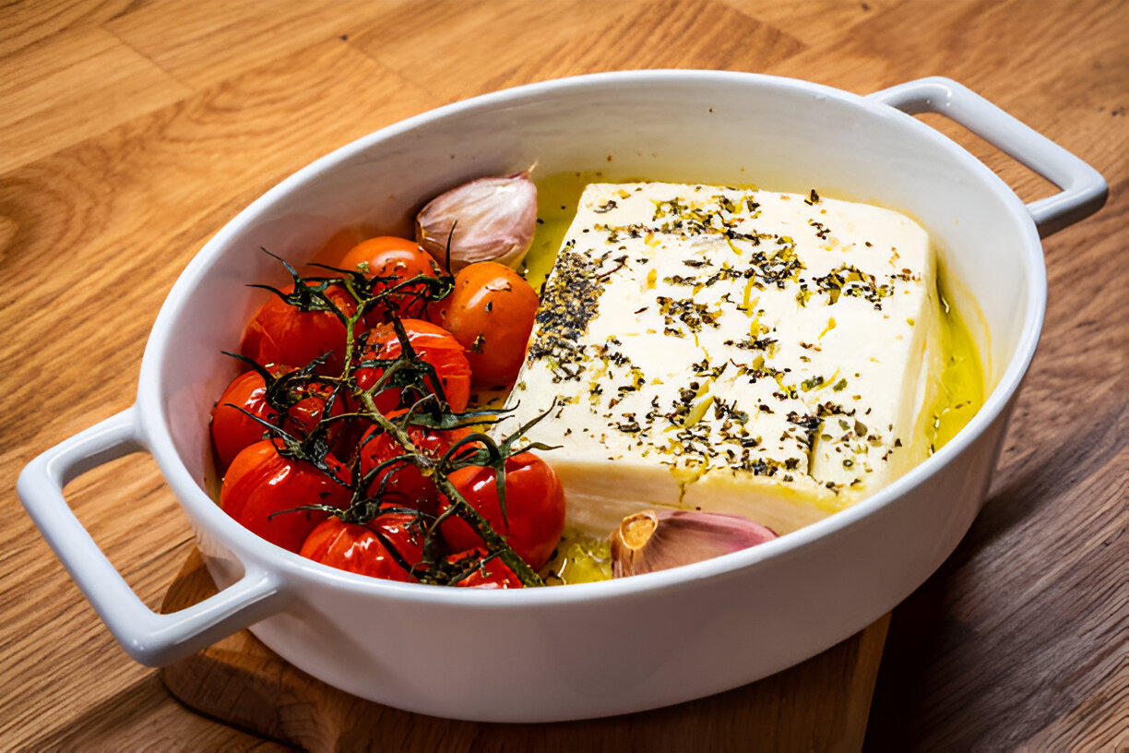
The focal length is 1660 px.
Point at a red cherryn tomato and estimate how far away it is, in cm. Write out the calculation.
Location: (280, 493)
Edge pixels: (221, 486), (349, 500)
Size in the image = √((349 - 221)² + (500 - 486)²) = 129 px
Real size ≈ 2.8 cm
Depth = focal length × real size / size in the image = 1660 × 2.8 / 129 = 36.0 cm
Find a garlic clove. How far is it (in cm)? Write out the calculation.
Location: (679, 539)
Edge pixels: (612, 547), (770, 529)
Size in the image = √((770 - 612)² + (547 - 529)²) = 159 px
Real size ≈ 3.4 cm
Depth = focal length × real size / size in the image = 1660 × 3.4 / 159 = 35.5 cm
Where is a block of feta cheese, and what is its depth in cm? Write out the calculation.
Location: (731, 352)
Edge pixels: (518, 376), (938, 332)
Size in the image = √((938 - 518)² + (376 - 332)²) = 422 px
Real size ≈ 10.2 cm
Depth = focal length × real size / size in the image = 1660 × 10.2 / 422 = 40.1 cm
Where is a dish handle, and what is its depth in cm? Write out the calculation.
Location: (101, 572)
Edge pixels: (36, 458), (212, 642)
Size in the image = √((212 - 36)² + (642 - 458)²) = 255 px
Real size ≈ 4.9 cm
Depth = focal length × real size / size in the image = 1660 × 4.9 / 255 = 31.9 cm
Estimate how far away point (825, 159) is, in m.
0.46
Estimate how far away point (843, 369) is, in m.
0.40
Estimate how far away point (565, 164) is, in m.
0.47
